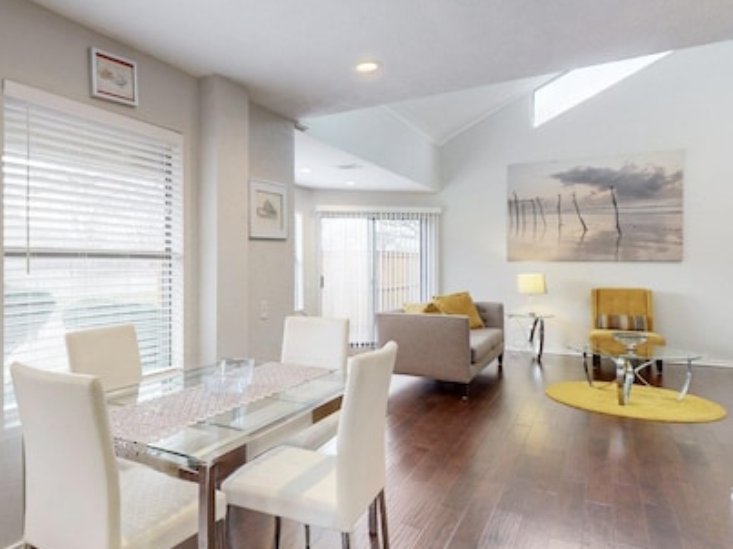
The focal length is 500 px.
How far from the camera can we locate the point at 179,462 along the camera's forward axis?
140cm

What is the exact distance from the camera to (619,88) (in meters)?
6.80

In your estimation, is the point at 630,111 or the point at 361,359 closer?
the point at 361,359

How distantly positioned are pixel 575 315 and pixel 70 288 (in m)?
6.28

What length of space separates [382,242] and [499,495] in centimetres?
520

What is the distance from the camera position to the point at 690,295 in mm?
6585

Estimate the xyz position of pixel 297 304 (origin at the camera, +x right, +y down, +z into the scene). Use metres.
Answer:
(-1.09, 0.45, 7.59)

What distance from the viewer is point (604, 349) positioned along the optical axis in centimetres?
560

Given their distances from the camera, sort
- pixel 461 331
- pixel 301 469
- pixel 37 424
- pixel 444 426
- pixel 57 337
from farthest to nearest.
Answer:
pixel 461 331 → pixel 444 426 → pixel 57 337 → pixel 301 469 → pixel 37 424

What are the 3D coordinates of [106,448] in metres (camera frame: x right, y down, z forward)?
(-0.70, 0.46, 1.27)

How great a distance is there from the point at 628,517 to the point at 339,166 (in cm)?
415

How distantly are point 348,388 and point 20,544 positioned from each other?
1.68 meters

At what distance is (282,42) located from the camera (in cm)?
255

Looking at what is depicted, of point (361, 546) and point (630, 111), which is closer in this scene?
point (361, 546)

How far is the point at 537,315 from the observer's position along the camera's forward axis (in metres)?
6.99

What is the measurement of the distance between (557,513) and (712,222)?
17.1ft

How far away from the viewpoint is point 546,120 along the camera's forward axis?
23.6 ft

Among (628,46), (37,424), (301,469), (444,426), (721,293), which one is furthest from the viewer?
(721,293)

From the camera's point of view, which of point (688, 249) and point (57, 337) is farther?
point (688, 249)

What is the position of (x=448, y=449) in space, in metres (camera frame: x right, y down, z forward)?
(0.51, 1.16, 3.47)

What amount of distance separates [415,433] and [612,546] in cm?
157

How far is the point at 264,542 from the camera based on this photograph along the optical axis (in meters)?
2.22

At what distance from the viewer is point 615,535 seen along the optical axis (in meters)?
2.48
